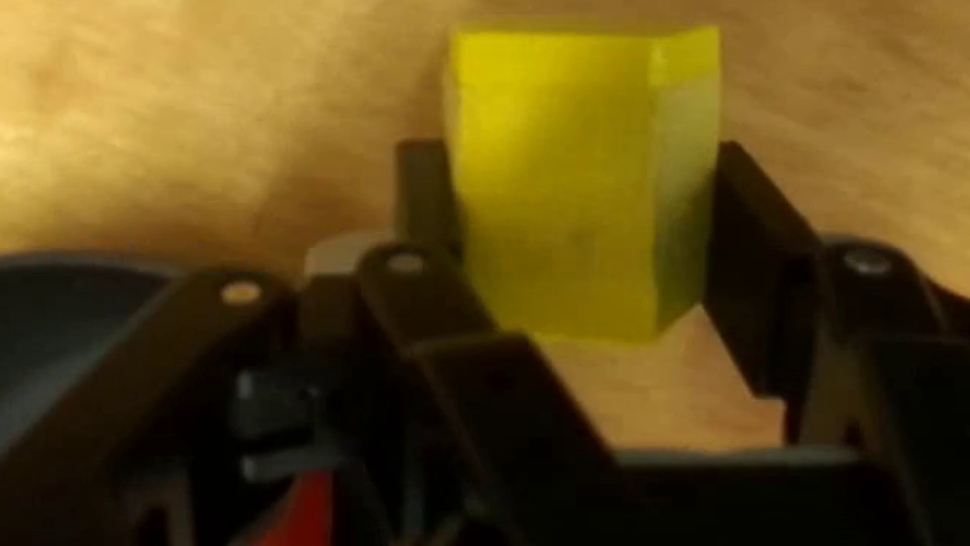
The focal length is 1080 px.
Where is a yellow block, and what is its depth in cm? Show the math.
Position in the image: (570, 192)
Endpoints: (582, 32), (584, 343)
Size in the image = √((584 - 582)² + (343 - 32)²) = 311 px
Actual size ≈ 4.4 cm
Distance = focal length · actual size / size in the image = 1080 · 4.4 / 311 = 15.3 cm
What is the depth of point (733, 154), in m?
0.160
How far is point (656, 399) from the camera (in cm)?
28.0
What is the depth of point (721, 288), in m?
0.154
